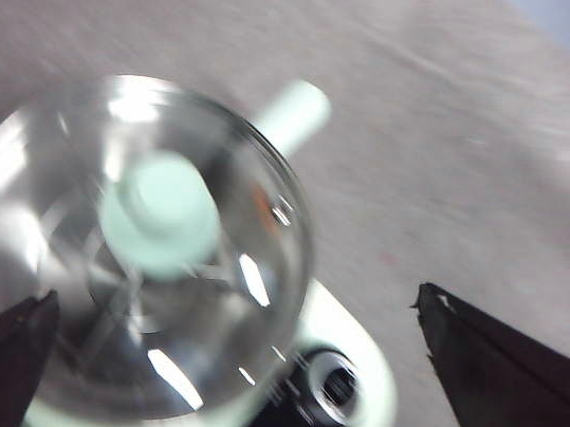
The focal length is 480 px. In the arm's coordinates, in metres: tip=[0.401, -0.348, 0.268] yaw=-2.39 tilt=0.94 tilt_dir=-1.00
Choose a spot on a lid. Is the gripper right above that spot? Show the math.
Lid: pixel (124, 195)
Spot straight below the gripper: (187, 377)
Gap right in the picture ~ -0.035 m
Gap up in the picture ~ 0.056 m
Picture right, in the arm's axes = (cos(yaw), sin(yaw)) = (cos(-2.39), sin(-2.39)) = (-0.731, -0.683)
Picture up, in the arm's axes = (-sin(yaw), cos(yaw)) = (0.683, -0.731)
Move = gap right * picture right + gap up * picture up = -0.035 * (-0.731, -0.683) + 0.056 * (0.683, -0.731) = (0.064, -0.017) m
Target = tip + move = (0.401, -0.348) + (0.064, -0.017) = (0.465, -0.365) m
Distance to move = sqrt(0.064**2 + (-0.017)**2) = 0.066 m
Lined up (within 0.02 m)? 0.066 >= 0.02, so no
